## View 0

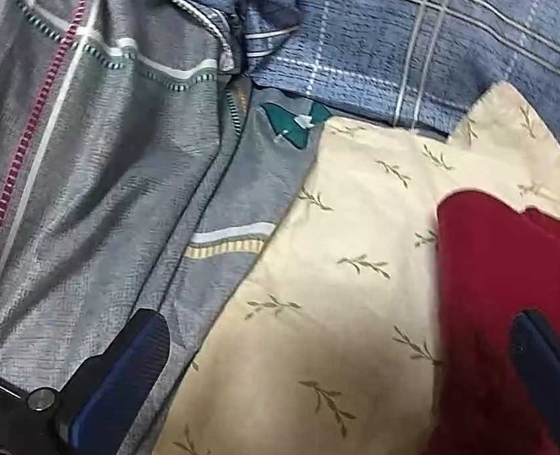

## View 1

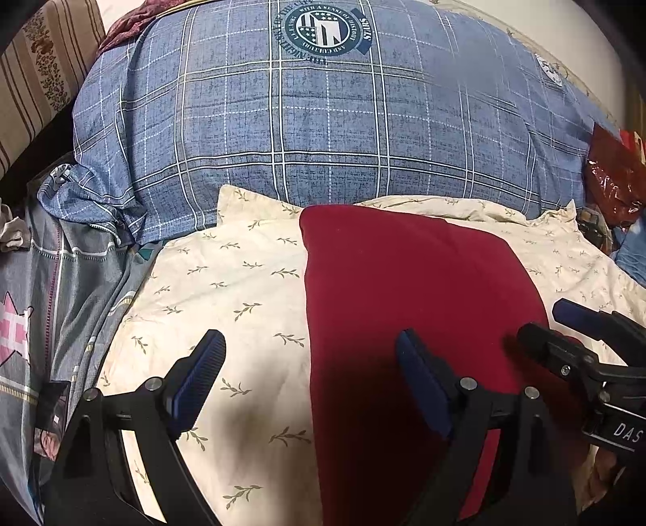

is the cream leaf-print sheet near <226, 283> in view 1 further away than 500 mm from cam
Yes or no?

No.

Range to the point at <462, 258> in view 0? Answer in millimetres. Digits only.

163

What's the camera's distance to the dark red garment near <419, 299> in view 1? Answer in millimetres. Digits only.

141

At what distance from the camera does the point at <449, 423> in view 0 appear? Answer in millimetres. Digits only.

133

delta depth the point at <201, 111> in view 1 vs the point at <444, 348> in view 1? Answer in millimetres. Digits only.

173

